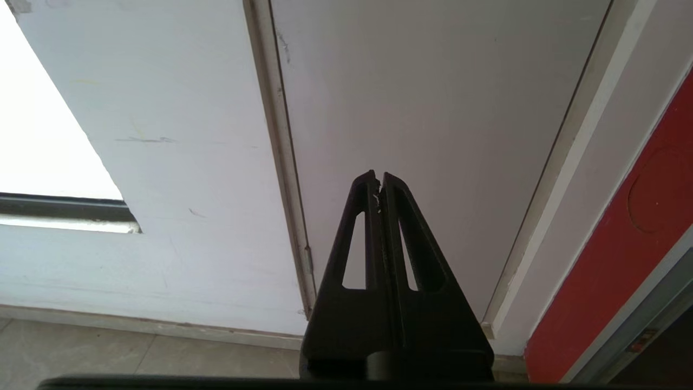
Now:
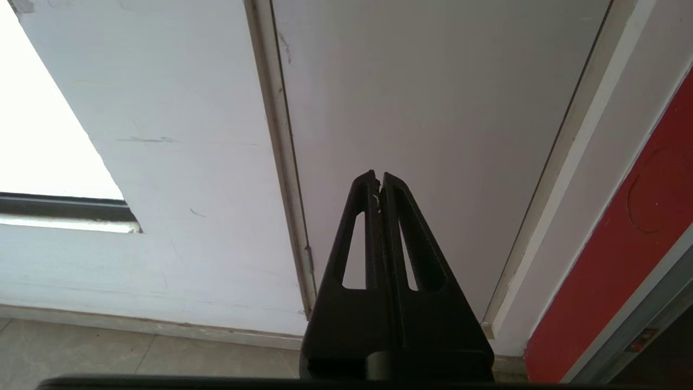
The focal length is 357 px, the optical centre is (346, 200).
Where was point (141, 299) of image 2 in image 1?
[141, 300]
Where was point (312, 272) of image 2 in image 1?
[311, 272]
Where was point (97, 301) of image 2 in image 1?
[96, 301]
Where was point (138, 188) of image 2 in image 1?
[137, 188]
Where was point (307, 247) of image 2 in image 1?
[307, 247]
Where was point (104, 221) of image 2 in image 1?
[103, 221]
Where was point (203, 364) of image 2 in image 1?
[203, 364]
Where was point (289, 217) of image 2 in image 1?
[288, 217]
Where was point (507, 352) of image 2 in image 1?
[507, 351]
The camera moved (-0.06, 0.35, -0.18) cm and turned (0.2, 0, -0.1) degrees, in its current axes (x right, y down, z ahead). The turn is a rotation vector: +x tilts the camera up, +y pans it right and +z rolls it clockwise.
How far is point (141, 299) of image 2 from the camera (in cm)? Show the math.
Same point in image 1: (141, 300)
Lens distortion: small
Corrected for the turn = (141, 300) rotated by (-0.2, 0, 0.1) degrees = (141, 301)
Shift in y = 301 − 299 = 2 px, too small to triangulate
Depth by eye ≈ 117.6 cm
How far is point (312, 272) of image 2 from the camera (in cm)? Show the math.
Same point in image 1: (311, 272)
Lens distortion: small
Corrected for the turn = (311, 272) rotated by (-0.2, 0, 0.1) degrees = (311, 273)
Shift in x = 311 − 312 = -1 px, too small to triangulate
Depth by eye ≈ 100.7 cm
